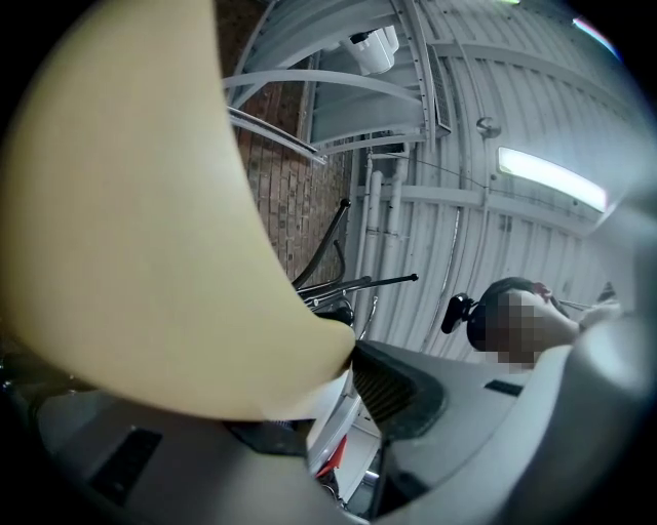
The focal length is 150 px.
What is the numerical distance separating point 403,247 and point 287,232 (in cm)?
119.5

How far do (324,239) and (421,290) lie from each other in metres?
1.559

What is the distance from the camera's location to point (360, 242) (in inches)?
50.96

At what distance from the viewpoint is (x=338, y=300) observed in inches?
13.22

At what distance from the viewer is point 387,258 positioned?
3.971 ft

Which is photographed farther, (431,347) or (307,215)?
(431,347)

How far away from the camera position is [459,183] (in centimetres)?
109.6

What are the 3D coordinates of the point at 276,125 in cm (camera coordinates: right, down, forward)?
(-26.6, -69.4, 59.1)

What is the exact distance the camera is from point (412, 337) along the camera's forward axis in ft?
5.204

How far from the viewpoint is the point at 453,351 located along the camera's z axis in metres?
1.331

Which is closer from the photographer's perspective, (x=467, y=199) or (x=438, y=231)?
(x=467, y=199)

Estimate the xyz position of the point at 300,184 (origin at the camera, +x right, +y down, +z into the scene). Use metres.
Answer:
(-0.175, -0.472, 0.830)

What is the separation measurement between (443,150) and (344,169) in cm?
100.9

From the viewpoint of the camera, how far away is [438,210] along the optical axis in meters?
1.252

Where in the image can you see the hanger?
(133,225)

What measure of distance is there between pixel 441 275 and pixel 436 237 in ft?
1.238

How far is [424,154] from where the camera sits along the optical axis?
1193 mm

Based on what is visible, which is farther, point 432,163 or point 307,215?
point 432,163
